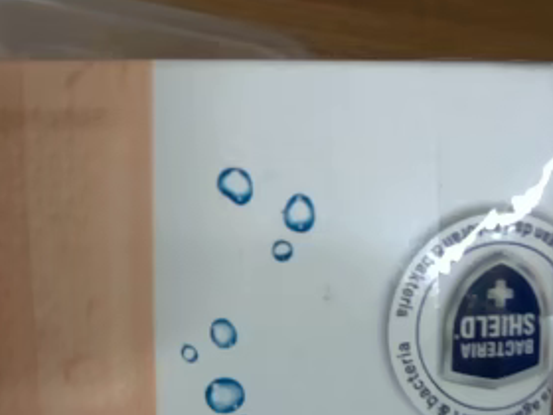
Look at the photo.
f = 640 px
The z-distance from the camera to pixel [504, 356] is 0.069 metres.
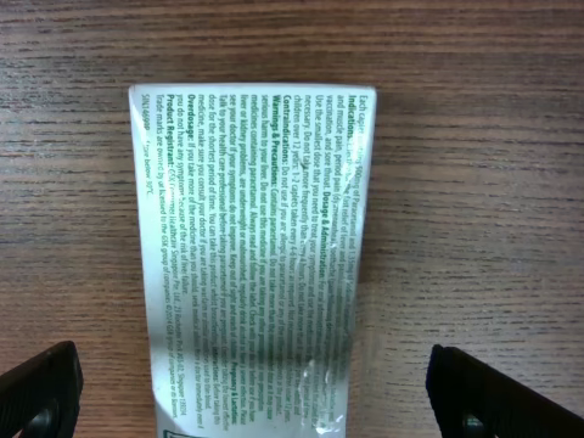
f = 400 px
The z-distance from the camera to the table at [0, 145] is 0.107 metres.
